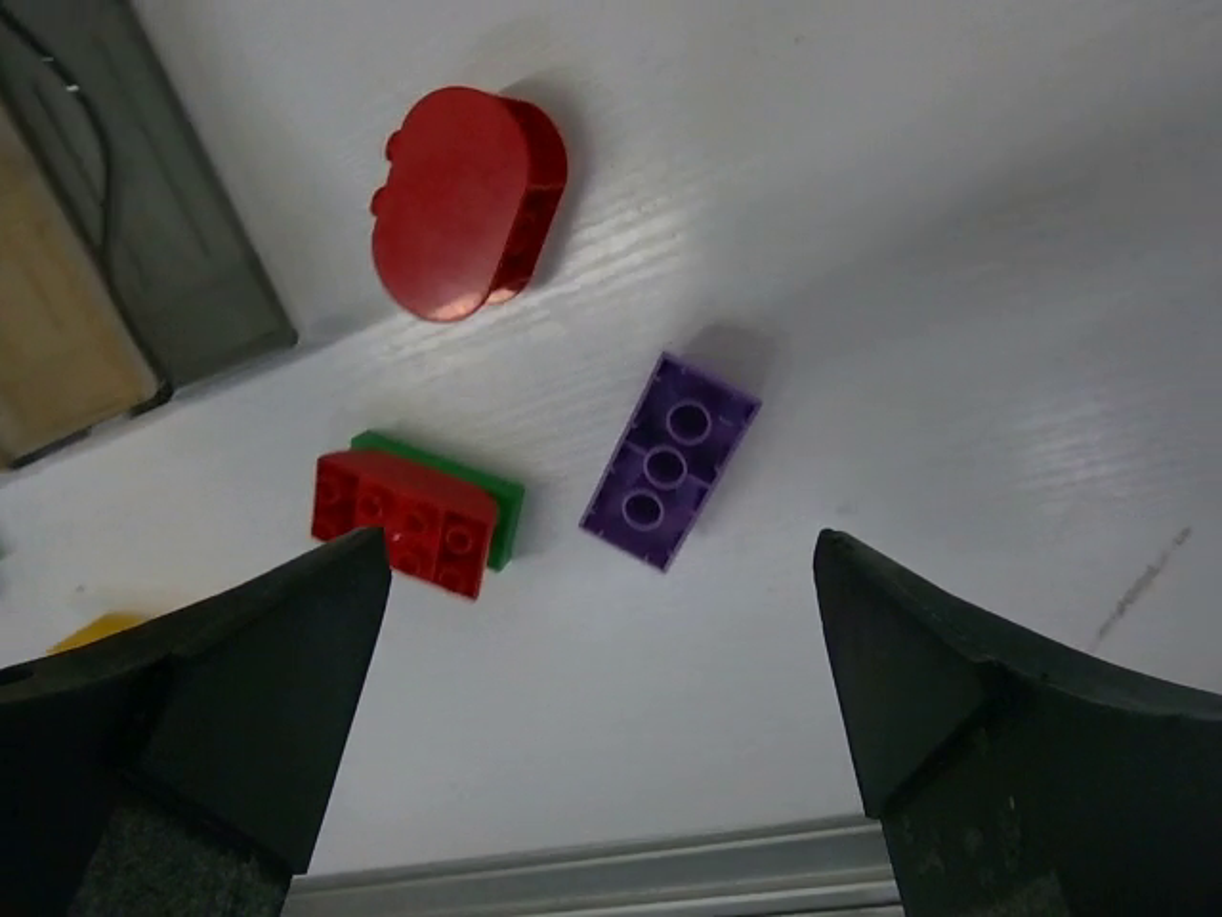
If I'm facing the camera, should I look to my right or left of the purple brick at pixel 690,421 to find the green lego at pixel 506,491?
right
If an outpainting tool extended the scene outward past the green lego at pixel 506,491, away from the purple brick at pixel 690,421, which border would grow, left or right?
left
